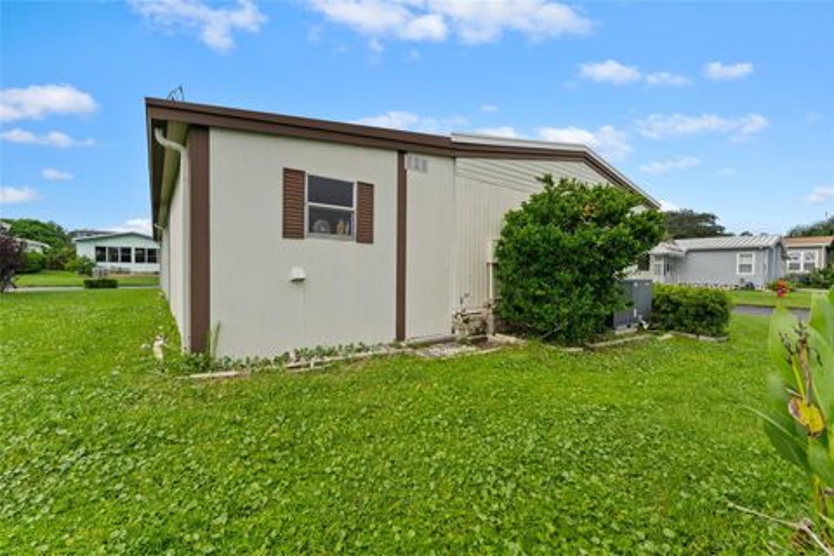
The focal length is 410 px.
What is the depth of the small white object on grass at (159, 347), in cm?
622.7
